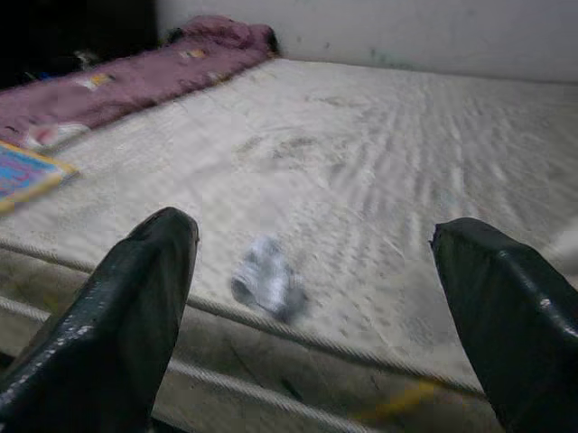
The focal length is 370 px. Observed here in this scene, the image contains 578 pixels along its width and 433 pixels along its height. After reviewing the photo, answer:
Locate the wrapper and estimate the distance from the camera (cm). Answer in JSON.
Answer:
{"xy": [267, 278], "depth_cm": 36.3}

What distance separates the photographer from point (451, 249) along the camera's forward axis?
94mm

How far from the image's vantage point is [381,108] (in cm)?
93.1

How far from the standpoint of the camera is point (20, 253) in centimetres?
43.9

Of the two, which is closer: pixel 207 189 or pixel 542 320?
pixel 542 320

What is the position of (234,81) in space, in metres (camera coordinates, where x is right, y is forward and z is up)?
(-0.168, 1.140, 0.411)

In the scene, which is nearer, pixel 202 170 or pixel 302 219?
pixel 302 219

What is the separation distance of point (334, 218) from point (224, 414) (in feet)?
0.875

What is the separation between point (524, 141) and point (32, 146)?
965mm

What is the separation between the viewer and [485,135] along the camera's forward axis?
79.2 centimetres

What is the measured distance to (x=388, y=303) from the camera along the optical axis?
368mm

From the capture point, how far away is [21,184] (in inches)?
21.89

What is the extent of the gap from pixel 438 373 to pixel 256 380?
162mm

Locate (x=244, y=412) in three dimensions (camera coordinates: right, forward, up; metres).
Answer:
(-0.044, 0.369, -0.201)

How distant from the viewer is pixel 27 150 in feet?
2.109

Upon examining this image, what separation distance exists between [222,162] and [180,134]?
0.563ft

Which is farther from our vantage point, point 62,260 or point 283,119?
point 283,119

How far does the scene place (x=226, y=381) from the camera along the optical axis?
35.7cm
